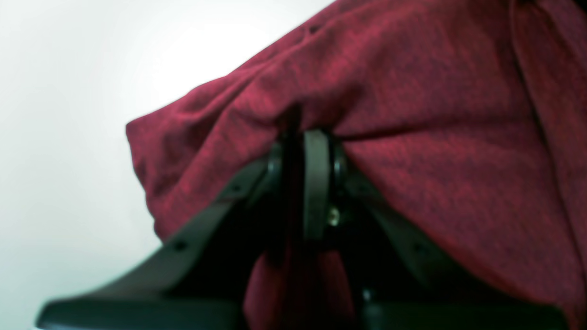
Camera distance of pixel (x=186, y=14)?
[A] 3.0in
[B] 5.3in
-> B
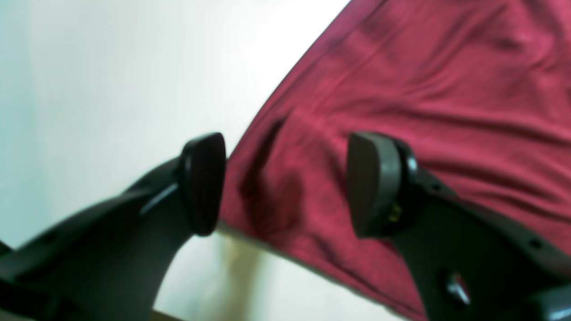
Camera distance of pixel (x=361, y=128)?
[A] 11.0in
[B] 18.6in
[C] 6.5in
-> C
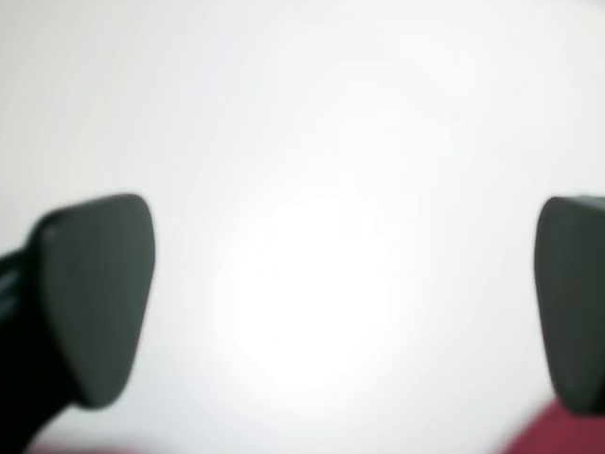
Camera distance of pixel (x=305, y=168)?
[A] 51.2in
[B] 12.6in
[C] 25.3in
[D] 6.2in
-> B
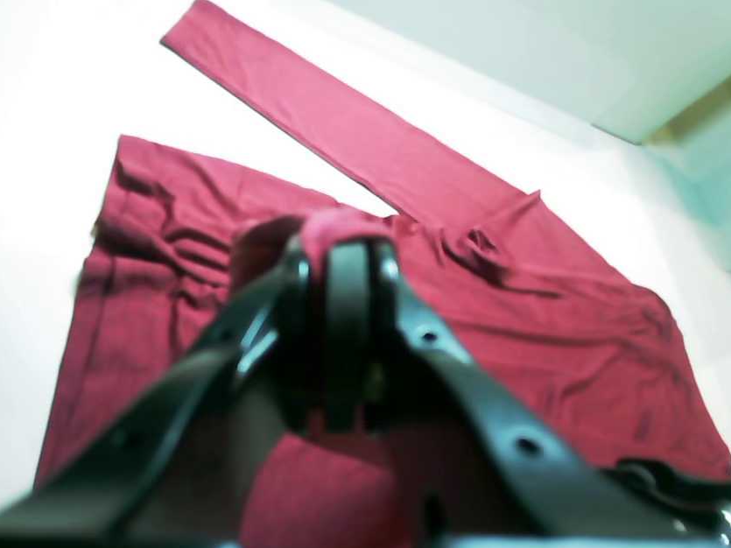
Camera distance of pixel (x=263, y=199)?
[A] 74.0in
[B] 17.4in
[C] 45.7in
[D] 28.2in
-> B
